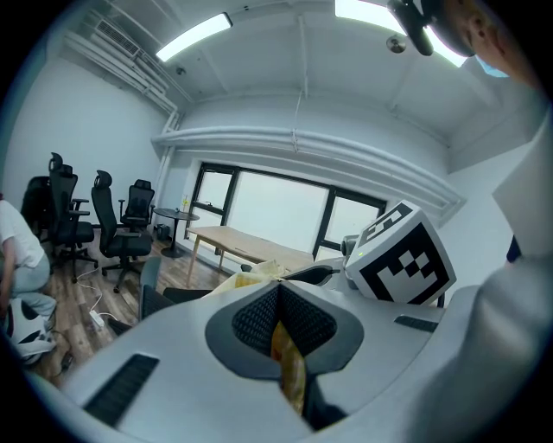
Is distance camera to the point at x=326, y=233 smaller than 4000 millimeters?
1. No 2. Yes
2.
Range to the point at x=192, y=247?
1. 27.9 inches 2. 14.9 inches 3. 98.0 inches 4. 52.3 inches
3.
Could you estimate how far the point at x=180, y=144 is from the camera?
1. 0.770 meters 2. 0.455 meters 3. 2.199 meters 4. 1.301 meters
3.
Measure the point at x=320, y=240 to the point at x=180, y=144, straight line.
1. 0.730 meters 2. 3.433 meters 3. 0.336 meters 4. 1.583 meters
2.
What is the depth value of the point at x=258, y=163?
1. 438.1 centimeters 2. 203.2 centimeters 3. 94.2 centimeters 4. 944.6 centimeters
2.
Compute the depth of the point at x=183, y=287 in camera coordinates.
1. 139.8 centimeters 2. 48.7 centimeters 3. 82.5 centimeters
1.
